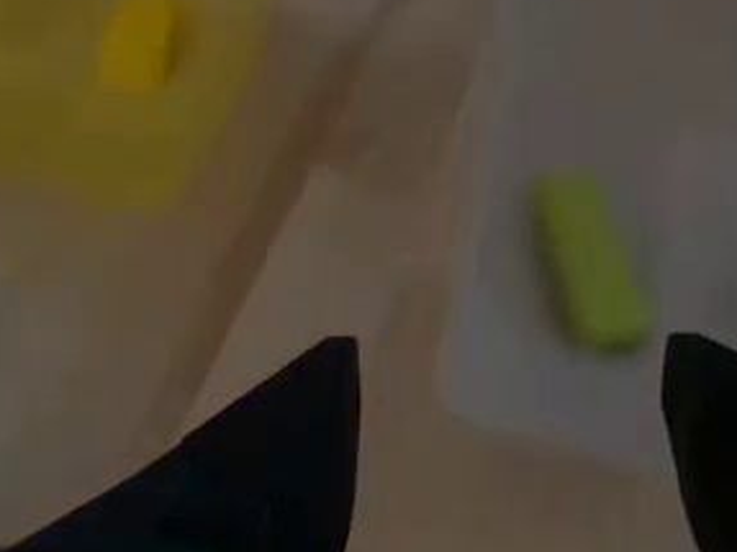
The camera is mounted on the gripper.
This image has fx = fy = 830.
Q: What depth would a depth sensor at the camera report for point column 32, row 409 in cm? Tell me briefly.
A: I'd say 25.9 cm.
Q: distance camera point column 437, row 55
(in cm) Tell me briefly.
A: Somewhere near 38.3 cm.
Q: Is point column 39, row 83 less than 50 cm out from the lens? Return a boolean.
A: true
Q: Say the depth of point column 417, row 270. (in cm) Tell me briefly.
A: Roughly 31.2 cm.
